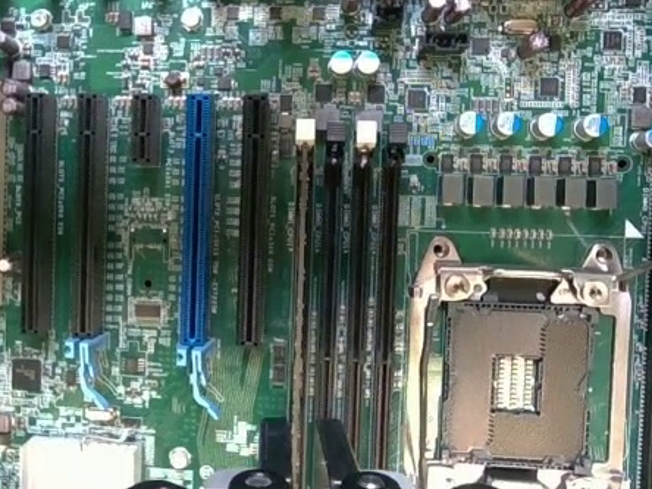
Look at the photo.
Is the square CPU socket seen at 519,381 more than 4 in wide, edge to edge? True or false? false
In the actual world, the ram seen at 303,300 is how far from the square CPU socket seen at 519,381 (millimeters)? approx. 82 mm
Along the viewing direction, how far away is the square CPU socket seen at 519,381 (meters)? approx. 0.206 m
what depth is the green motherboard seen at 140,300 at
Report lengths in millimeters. approx. 220 mm
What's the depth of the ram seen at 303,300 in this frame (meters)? approx. 0.211 m
